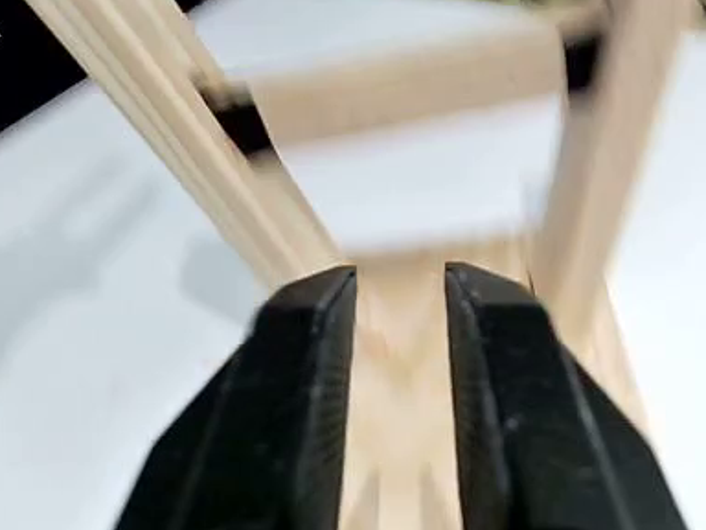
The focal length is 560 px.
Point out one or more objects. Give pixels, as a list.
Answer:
- crossbar [396, 506]

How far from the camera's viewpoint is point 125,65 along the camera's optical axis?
0.16m

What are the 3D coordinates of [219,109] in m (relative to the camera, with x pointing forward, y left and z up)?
(0.179, 0.042, 0.049)

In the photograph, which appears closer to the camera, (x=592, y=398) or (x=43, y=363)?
(x=592, y=398)

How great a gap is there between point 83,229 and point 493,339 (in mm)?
378

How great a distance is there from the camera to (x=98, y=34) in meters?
0.15

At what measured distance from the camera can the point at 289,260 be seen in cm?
21.0

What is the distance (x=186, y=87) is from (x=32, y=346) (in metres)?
0.23

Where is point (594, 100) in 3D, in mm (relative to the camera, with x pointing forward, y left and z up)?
(159, -72, 49)

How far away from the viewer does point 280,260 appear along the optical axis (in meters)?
0.21

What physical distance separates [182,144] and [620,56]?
13.3 cm

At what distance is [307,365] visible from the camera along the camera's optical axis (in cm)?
7.0

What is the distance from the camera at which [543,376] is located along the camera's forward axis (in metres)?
0.06

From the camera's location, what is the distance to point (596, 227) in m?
0.19

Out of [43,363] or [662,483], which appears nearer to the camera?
[662,483]

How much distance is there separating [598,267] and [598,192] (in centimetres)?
3.8

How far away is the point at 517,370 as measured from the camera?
6.3 centimetres
